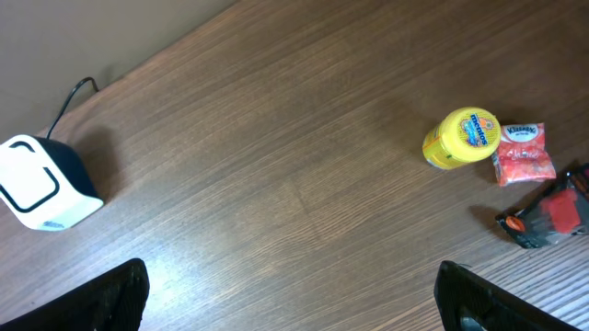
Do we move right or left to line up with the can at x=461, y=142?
Right.
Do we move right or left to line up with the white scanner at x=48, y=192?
Left.
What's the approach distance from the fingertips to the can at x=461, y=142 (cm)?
~21.7 cm.
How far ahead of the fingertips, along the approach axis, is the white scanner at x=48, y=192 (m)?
~0.270 m.
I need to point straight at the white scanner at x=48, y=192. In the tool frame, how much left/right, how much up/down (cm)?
Left by 32.8 cm / down by 12.7 cm.
